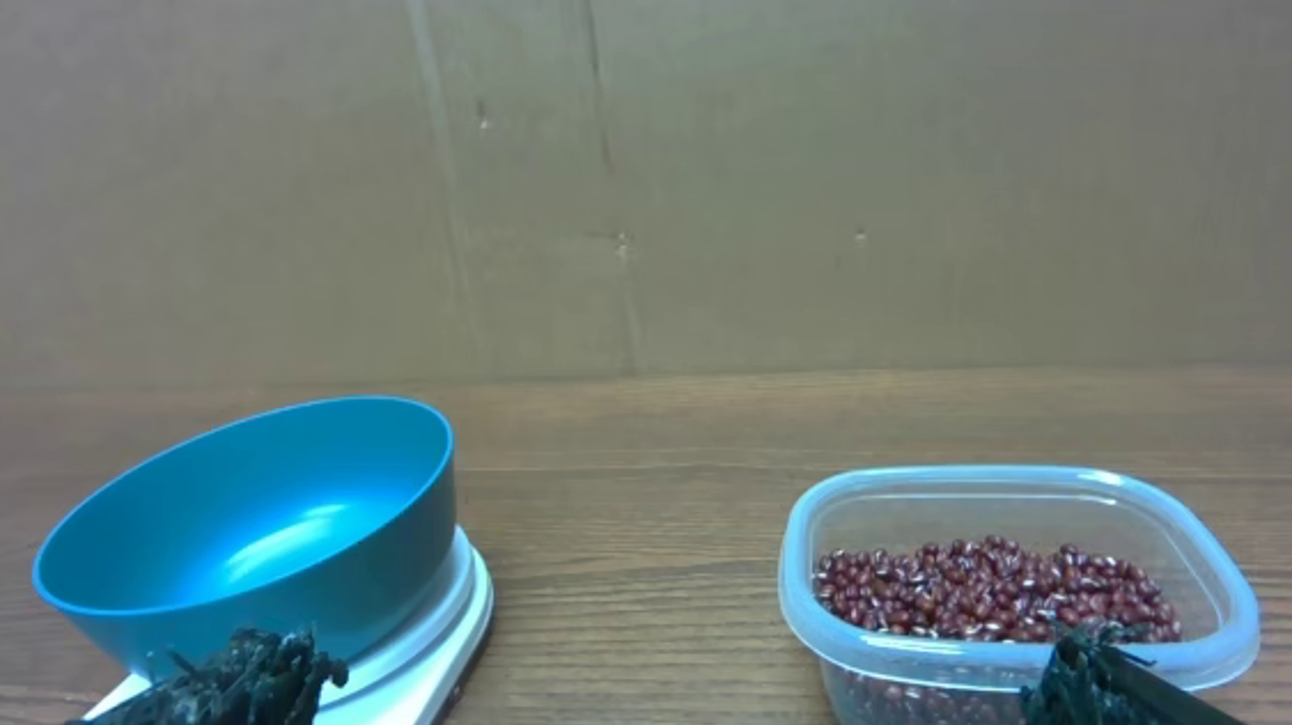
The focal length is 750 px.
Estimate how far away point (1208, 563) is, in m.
0.268
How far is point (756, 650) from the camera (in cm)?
34.6
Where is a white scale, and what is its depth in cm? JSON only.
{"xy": [379, 712], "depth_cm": 30.7}
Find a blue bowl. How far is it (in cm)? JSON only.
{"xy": [271, 528], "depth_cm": 39.6}
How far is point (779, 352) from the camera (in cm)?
62.5
